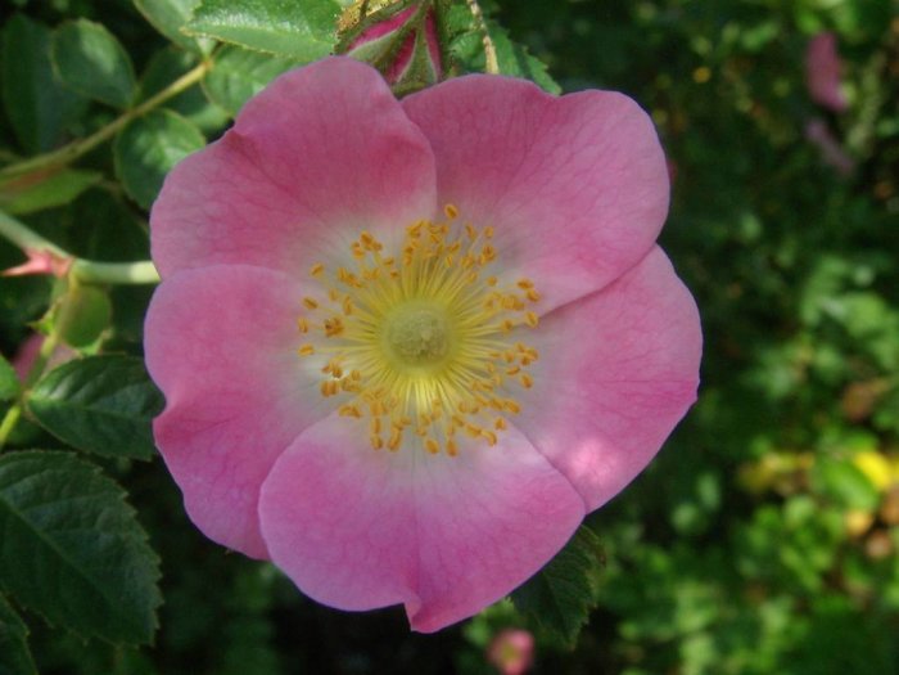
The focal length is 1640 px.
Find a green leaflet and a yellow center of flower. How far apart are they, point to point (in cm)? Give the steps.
Green leaflet: at (99, 405), depth ≈ 13.5 cm
Yellow center of flower: at (423, 337), depth ≈ 14.5 cm
Offset across the image ≈ 2.7 cm
Depth offset = 14.5 - 13.5 = 1.0 cm
Distance = √(offset across the image² + depth offset²) = √(2.7² + 1.0²) = 2.9 cm
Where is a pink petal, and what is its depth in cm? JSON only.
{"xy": [414, 521], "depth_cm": 13.0}
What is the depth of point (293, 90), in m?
0.12
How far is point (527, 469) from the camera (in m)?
0.13
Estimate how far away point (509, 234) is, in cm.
13.2
